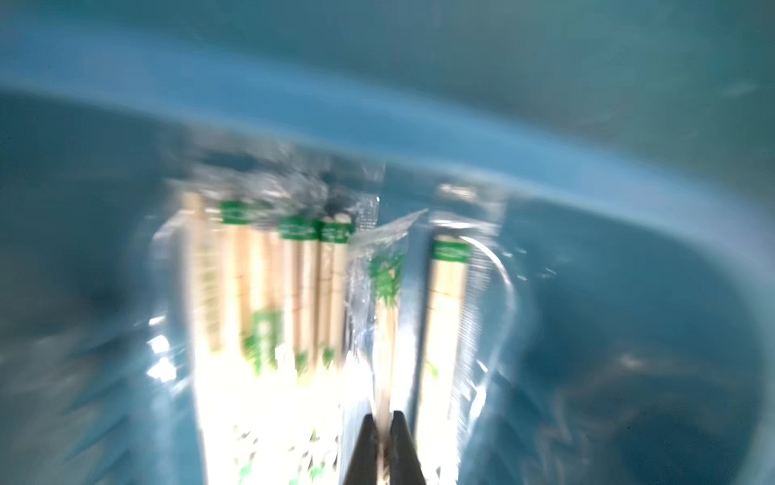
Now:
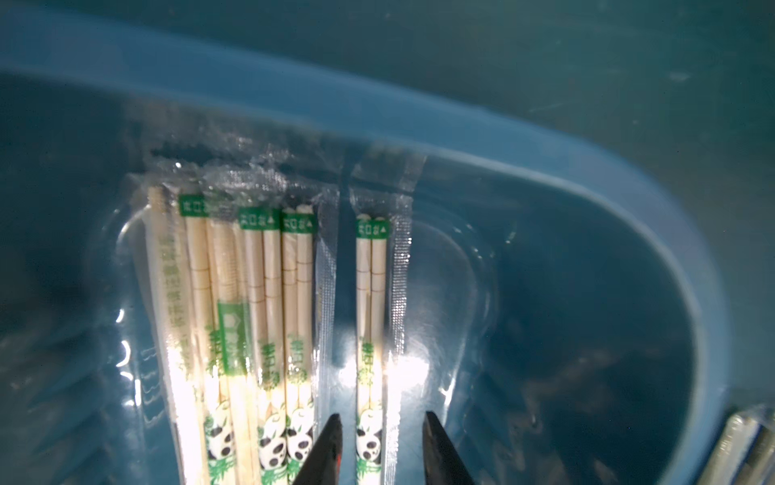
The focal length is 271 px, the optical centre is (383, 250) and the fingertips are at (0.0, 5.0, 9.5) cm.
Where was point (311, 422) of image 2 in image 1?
[338, 429]
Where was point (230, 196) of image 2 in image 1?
[270, 204]
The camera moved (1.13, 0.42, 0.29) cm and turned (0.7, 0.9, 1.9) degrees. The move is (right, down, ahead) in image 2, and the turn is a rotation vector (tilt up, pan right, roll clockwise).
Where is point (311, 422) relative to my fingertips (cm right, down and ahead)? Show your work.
In image 1: (338, 429)
Lens distortion: small
With the camera's turn undone = (338, 429) rotated by (-0.7, -0.9, -1.9) degrees = (339, 436)
Shift in x = 339 - 311 = 28 px
Pixels from centre = 339 - 383 = -44 px
Depth = (focal length * move right - pixels from centre * move ahead) / shift = (271 * 1.13 - (-44) * 0.29) / 28 = (306.23 - (-12.76)) / 28 = 318.99 / 28 = 11.4 cm
Right of the camera: about -3.0 cm
Down from the camera: about 6.8 cm
From the fingertips = (right, down, depth) - fingertips = (-3.0, 6.8, 11.4) - (0.0, 5.0, 9.5) = (-3.0, 1.8, 1.9) cm
Would the fingertips close on that exact spot? no
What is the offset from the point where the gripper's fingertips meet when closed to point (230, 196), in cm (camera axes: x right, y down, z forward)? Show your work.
In image 1: (270, 204)
Lens distortion: small
With the camera's turn undone = (270, 204) rotated by (-0.7, -0.9, -1.9) degrees = (264, 211)
Shift in x = 264 - 230 = 34 px
Pixels from centre = 264 - 383 = -119 px
Depth = (focal length * move right - pixels from centre * move ahead) / shift = (271 * 1.13 - (-119) * 0.29) / 34 = (306.23 - (-34.51)) / 34 = 340.74 / 34 = 10.0 cm
Right of the camera = (x - centre x) * depth / focal length = (230 - 383) * 10.0 / 271 = -5.6 cm
Down from the camera = (y - centre y) * depth / focal length = (196 - 250) * 10.0 / 271 = -2.0 cm
From the fingertips = (right, down, depth) - fingertips = (-5.6, -2.0, 10.0) - (0.0, 5.0, 9.5) = (-5.6, -7.0, 0.5) cm
Would the fingertips close on that exact spot? no
